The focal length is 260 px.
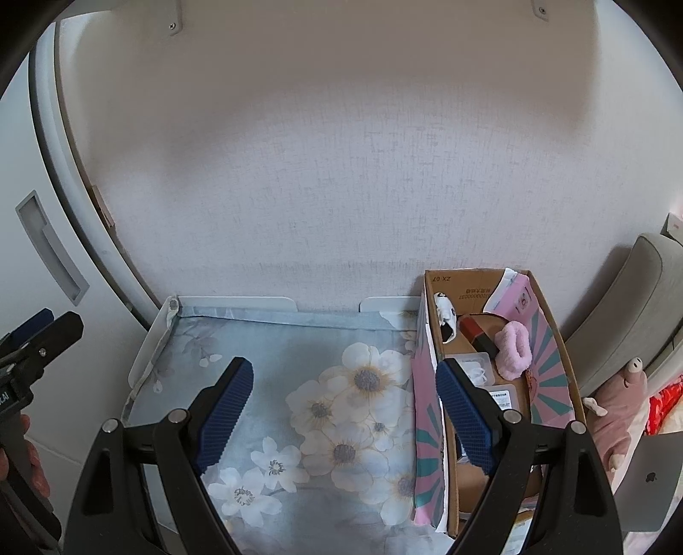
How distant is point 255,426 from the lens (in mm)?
307

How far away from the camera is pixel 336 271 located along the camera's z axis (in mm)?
348

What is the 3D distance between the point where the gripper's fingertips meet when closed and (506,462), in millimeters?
92

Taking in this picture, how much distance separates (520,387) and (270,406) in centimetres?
35.3

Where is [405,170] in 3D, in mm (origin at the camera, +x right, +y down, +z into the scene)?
(67, -121, 245)

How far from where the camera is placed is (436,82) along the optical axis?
0.573 feet

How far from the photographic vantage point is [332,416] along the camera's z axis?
31.1 cm

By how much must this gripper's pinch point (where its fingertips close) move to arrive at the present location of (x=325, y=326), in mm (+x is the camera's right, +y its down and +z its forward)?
(-24, 23, 275)

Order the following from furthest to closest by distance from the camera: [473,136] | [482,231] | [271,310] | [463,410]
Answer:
[271,310] → [482,231] → [473,136] → [463,410]

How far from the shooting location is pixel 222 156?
0.239 m

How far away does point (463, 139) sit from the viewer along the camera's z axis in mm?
213

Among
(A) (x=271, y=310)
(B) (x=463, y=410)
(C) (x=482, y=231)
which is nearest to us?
(B) (x=463, y=410)

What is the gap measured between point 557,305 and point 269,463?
0.532 meters

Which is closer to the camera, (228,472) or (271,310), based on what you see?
(228,472)

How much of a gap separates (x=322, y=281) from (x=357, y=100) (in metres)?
0.238

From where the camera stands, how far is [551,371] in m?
0.236

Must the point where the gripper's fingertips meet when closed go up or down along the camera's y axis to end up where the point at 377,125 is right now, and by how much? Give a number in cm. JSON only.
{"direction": "up", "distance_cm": 19.2}

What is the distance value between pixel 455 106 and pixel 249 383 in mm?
277

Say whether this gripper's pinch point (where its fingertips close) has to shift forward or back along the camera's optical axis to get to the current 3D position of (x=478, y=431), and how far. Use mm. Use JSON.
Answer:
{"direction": "back", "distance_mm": 59}

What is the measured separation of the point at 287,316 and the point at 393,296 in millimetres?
168

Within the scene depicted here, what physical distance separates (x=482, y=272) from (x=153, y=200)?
46.9cm

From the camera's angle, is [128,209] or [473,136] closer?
[473,136]

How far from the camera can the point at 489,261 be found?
0.319 metres

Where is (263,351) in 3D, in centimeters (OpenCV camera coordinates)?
(-11.8, 9.7, 38.4)

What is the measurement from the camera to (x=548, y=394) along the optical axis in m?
0.232

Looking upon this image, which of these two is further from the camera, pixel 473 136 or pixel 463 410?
pixel 473 136

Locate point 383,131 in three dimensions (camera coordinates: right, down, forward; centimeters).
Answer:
(4.1, -15.1, 21.8)
